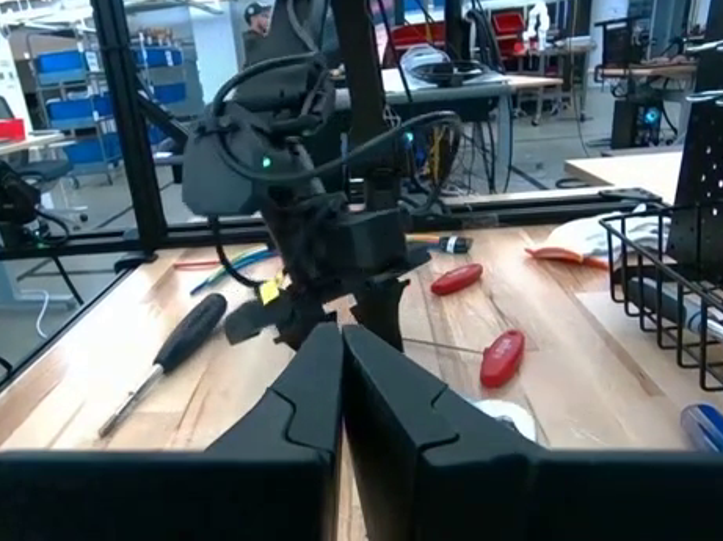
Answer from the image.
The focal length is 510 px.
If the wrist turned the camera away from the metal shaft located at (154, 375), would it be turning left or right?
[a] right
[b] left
[a]
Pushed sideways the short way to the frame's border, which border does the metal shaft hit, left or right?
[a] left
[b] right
[a]
